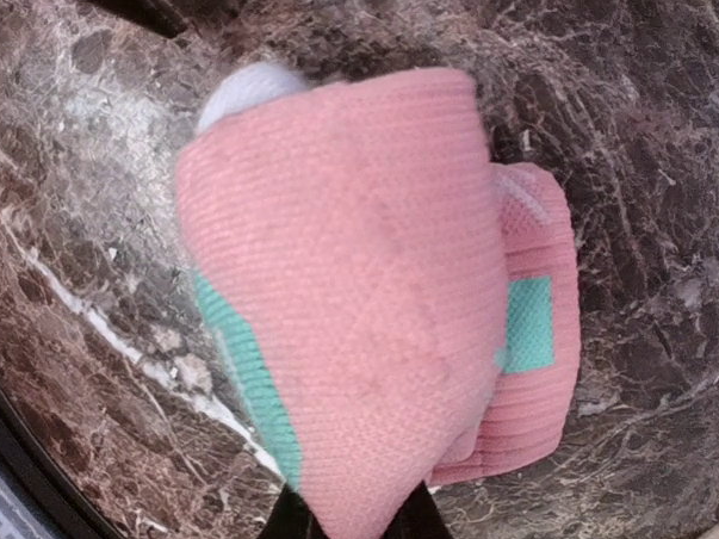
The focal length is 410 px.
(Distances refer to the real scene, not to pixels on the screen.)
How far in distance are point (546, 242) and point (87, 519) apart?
215 mm

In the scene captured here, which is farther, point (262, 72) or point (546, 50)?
point (546, 50)

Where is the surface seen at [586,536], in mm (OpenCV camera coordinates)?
(94, 110, 126)

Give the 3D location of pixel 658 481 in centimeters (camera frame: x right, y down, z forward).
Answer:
(12.2, 8.6, 12.0)

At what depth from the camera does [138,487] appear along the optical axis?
129 millimetres

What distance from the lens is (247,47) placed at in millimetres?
98

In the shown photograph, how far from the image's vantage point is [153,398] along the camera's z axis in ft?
0.395

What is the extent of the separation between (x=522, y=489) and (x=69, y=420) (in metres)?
0.172

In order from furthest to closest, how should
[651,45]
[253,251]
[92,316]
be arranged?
[92,316] > [651,45] > [253,251]

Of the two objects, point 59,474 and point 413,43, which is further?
point 59,474

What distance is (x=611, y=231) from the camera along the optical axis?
0.104m

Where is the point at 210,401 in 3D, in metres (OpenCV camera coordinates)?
(-0.047, 0.042, 0.119)

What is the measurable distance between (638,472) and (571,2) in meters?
0.166

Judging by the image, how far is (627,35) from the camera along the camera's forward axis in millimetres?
92

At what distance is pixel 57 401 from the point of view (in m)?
0.124

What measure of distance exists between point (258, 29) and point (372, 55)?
0.108ft

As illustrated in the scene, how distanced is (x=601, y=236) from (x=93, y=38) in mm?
169

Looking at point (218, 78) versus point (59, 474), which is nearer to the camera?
point (218, 78)

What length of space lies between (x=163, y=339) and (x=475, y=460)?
9.8 cm

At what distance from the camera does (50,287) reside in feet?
0.377

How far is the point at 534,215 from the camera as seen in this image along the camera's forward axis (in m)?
0.084

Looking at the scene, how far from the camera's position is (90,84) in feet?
0.332

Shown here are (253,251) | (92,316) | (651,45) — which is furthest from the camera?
(92,316)
